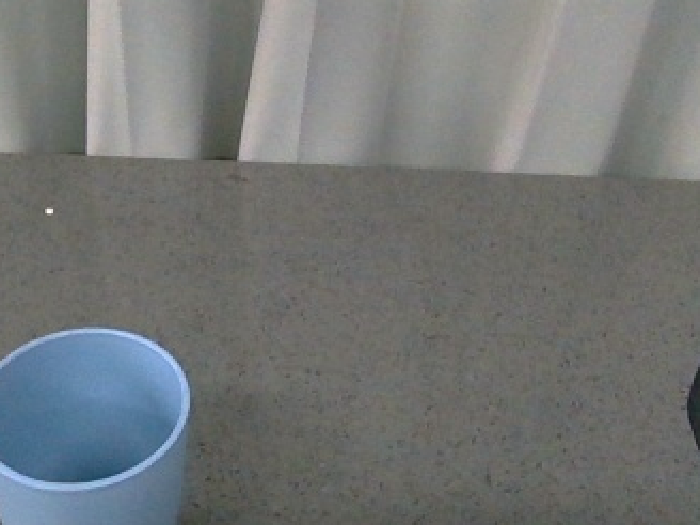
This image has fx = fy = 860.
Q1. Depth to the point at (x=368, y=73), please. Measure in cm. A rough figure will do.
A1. It's about 63 centimeters away.

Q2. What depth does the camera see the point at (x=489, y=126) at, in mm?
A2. It's roughly 676 millimeters from the lens.

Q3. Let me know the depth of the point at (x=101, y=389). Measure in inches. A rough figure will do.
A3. 14 inches, roughly.

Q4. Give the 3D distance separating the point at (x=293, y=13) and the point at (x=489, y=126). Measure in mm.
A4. Estimated: 189 millimeters.

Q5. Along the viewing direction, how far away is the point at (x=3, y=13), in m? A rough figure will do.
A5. Estimated at 0.57 meters.

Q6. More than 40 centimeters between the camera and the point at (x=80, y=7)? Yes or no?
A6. Yes.

